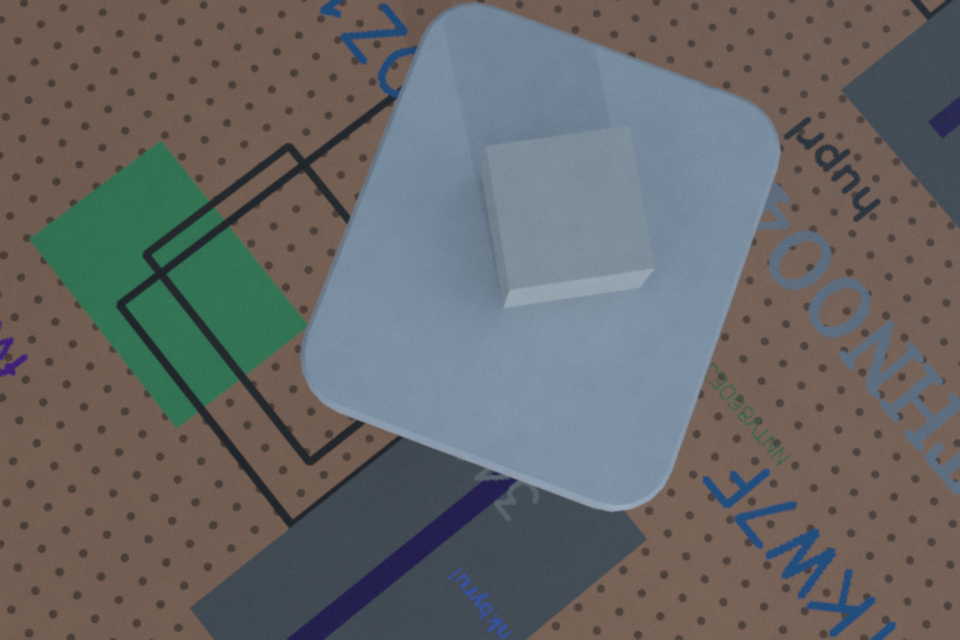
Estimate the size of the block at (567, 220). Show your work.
Real size ≈ 3.3 cm
Edge pixels: (554, 136), (580, 296)
Size in the image = √((580 - 554)² + (296 - 136)²) = 162 px
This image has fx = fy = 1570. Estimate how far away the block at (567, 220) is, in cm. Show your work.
Depth = focal length · real size / size in the image = 1570 · 3.3 / 162 = 32.0 cm
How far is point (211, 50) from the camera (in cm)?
53.2
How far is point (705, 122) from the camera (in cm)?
33.3
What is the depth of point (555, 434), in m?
0.32
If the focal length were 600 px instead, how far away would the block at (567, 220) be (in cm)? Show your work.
Depth = focal length · real size / size in the image = 600 · 3.3 / 162 = 12.2 cm
